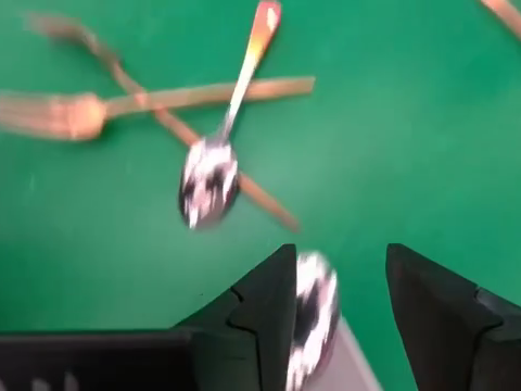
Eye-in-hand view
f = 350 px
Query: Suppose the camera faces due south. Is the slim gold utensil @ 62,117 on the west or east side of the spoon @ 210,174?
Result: east
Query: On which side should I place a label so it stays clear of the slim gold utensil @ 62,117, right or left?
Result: right
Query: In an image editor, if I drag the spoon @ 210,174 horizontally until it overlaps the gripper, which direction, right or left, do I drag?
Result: right
